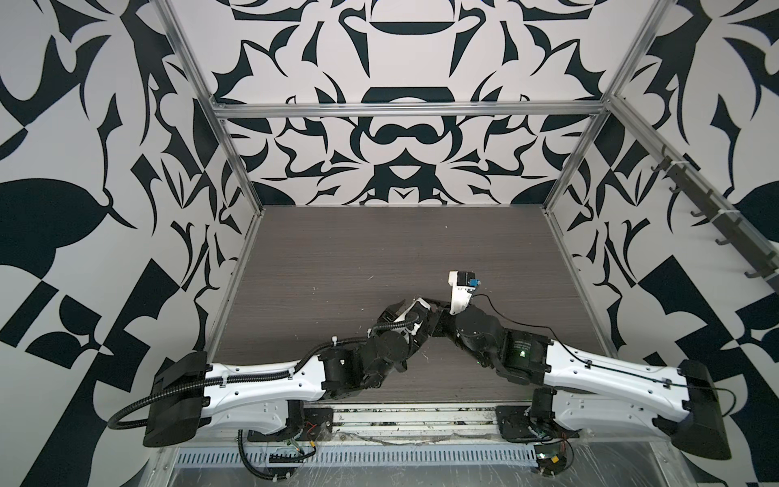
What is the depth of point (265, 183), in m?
1.20
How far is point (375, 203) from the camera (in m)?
1.27
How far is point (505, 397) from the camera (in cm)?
79.8
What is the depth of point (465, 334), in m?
0.52
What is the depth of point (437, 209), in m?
1.27
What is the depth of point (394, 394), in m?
0.80
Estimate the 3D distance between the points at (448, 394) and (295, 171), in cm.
90.0
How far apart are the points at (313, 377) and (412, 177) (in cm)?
83.5
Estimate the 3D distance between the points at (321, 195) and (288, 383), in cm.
85.2
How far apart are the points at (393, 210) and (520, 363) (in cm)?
81.8
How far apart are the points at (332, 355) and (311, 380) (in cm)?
5.8
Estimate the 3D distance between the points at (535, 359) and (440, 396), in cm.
37.0
